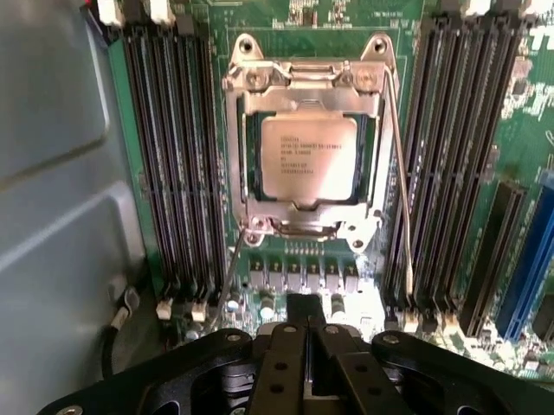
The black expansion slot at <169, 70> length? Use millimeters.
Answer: 140 millimeters
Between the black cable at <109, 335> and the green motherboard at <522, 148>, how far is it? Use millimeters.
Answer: 217 millimeters
